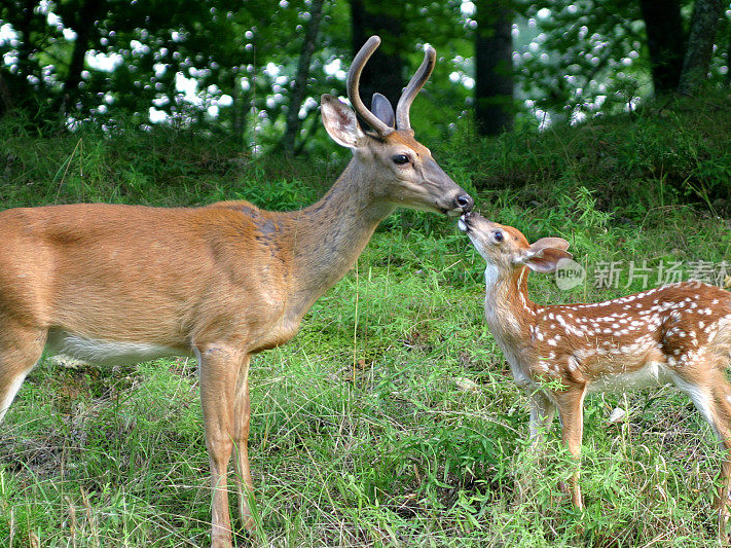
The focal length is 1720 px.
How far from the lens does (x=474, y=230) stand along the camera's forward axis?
877cm

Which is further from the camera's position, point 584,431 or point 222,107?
point 222,107

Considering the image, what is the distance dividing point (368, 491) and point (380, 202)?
1498 mm

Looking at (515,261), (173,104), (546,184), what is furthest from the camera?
(173,104)

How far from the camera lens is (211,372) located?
8.06 meters

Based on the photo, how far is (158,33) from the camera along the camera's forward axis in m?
20.5

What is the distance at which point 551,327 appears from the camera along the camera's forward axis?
8418mm

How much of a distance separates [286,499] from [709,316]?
2224 millimetres

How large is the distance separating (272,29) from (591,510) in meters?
14.0

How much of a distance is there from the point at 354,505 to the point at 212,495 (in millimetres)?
670

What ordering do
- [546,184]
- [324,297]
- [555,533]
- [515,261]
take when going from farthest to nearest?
[546,184] > [324,297] > [515,261] > [555,533]

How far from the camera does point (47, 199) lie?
1407 cm

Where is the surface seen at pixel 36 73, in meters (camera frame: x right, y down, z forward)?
(-3.92, -2.39, 20.55)

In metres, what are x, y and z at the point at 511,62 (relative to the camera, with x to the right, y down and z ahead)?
(1.74, -2.52, 20.46)

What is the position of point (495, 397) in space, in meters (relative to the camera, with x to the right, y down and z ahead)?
(0.72, 0.69, 9.61)

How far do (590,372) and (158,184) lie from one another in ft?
27.9

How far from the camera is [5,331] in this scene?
7.93 meters

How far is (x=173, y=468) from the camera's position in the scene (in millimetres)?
8613

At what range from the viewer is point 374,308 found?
11.4 m

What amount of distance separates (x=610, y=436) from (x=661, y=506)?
1258 mm

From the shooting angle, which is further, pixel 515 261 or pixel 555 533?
pixel 515 261

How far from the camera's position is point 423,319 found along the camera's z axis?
1158 centimetres

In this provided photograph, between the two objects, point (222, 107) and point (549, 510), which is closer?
point (549, 510)
